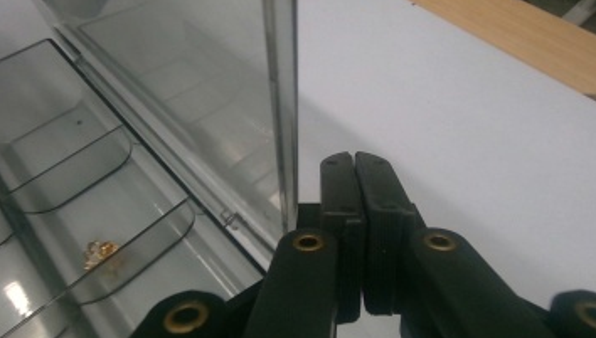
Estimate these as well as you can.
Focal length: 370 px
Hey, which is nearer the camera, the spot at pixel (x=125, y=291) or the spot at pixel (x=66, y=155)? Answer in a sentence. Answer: It looks like the spot at pixel (x=125, y=291) is nearer.
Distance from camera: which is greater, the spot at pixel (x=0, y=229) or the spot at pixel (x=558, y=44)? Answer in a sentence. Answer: The spot at pixel (x=558, y=44) sits farther back.
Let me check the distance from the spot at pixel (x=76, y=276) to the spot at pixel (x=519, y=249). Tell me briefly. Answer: Approximately 8 inches.
